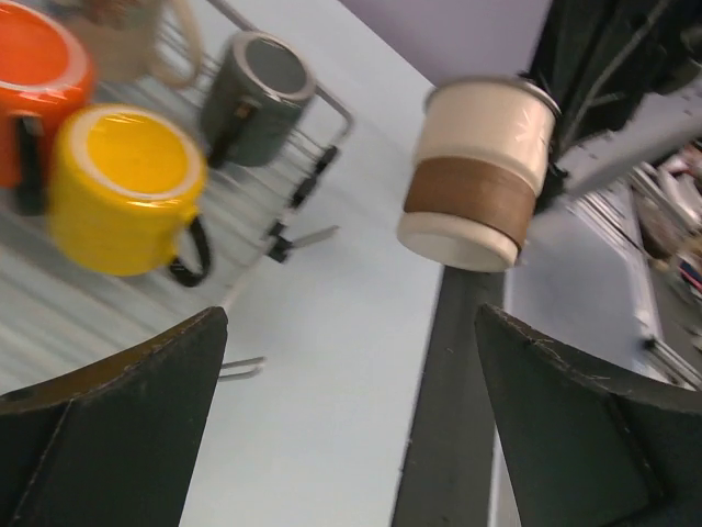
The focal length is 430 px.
Q1. How far from the camera would you say pixel (x=664, y=303) is?
A: 347.7cm B: 541.6cm C: 223.2cm
A1. A: 347.7cm

Q2. Can you tell me whether pixel (x=251, y=146) or pixel (x=65, y=198) is closer to the camera?
A: pixel (x=251, y=146) B: pixel (x=65, y=198)
A2. B: pixel (x=65, y=198)

Q3. What's the depth of pixel (x=629, y=188) in this frame?
A: 86.5cm B: 124.5cm
A3. B: 124.5cm

Q4. What's the range from the camera to pixel (x=677, y=23)?
A: 152.3cm B: 45.5cm C: 83.2cm D: 24.9cm
A4. D: 24.9cm

Q5. I want to know how far pixel (x=304, y=265) is from the camera.
A: 24.9cm B: 45.6cm
A5. B: 45.6cm

Q6. How far is it from pixel (x=304, y=265) over to pixel (x=677, y=23)?
A: 156.3cm B: 34.8cm C: 73.8cm D: 16.4cm
A6. B: 34.8cm

Q7. Calculate the distance from pixel (x=664, y=303) to pixel (x=65, y=198).
A: 4032.3cm B: 896.3cm C: 422.6cm D: 1901.1cm
A7. C: 422.6cm

Q8. distance from camera to pixel (x=466, y=384)?
A: 97.3cm B: 51.5cm C: 27.3cm
A8. B: 51.5cm

